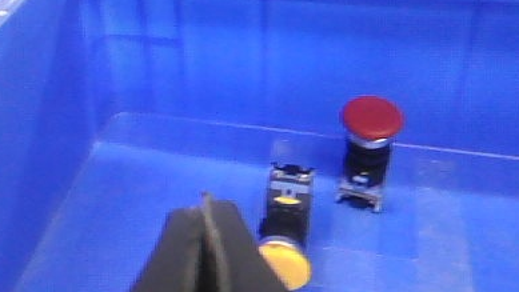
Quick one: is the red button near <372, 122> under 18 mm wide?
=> no
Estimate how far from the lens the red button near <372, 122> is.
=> The distance between the lens and the red button near <372, 122> is 417 mm.
